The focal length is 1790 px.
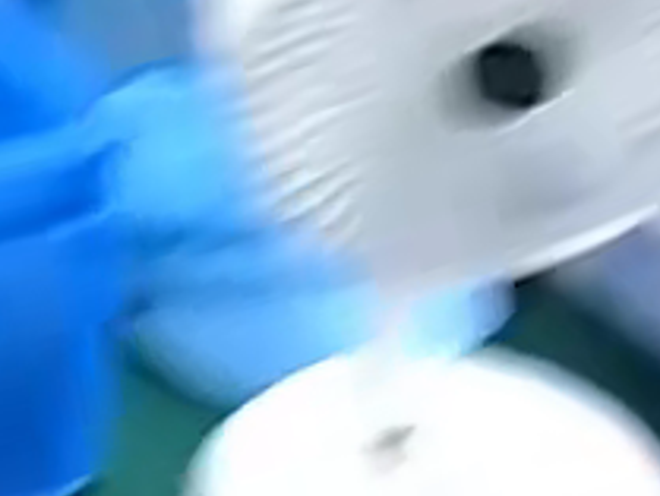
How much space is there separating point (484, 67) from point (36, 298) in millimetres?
172

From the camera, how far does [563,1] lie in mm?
523

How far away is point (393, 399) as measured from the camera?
657mm

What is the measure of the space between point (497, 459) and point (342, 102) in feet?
0.533

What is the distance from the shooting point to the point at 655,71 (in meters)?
0.521

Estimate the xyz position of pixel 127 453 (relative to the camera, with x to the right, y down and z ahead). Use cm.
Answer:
(-7.6, 7.7, 67.8)

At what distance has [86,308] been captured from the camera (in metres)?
0.593

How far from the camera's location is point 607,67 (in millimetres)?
529

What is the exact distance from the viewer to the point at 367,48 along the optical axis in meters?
0.536

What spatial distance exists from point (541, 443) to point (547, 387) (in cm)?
3.1

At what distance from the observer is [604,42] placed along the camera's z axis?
524mm

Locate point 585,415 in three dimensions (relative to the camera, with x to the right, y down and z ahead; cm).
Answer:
(9.4, 6.1, 65.2)

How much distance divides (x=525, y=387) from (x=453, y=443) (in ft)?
0.130

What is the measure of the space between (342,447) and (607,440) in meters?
0.095

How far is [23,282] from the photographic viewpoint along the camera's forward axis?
578mm

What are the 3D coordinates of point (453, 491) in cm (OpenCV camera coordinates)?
(4.3, 8.5, 62.8)

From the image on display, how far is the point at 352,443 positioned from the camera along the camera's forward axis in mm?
641

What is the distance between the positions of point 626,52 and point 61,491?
0.251 meters
